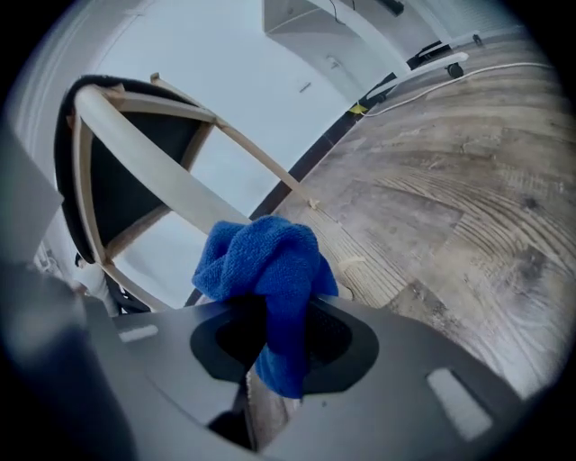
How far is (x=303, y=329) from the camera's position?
87 mm

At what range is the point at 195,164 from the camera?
0.611m

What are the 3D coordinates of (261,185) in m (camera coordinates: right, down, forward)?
(-0.146, -0.232, 0.709)

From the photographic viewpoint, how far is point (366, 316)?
0.062m

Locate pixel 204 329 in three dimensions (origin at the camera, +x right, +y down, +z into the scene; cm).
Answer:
(-3.9, 4.7, 4.9)

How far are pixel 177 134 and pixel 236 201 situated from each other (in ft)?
1.640

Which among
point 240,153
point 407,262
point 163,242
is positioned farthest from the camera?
point 163,242

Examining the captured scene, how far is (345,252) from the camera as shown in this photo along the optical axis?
0.667 feet

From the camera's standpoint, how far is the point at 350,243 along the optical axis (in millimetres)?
206

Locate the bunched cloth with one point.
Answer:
[265, 262]

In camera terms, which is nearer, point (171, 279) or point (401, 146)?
point (401, 146)

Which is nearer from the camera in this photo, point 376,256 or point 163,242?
point 376,256

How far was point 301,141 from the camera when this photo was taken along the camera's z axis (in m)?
0.630

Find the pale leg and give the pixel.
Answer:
[171, 179]

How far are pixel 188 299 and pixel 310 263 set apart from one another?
143.7 cm

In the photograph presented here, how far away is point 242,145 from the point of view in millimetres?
314

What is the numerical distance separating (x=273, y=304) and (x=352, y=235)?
0.583 ft

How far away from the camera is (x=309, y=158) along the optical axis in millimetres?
667

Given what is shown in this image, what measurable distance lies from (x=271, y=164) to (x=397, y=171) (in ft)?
0.950
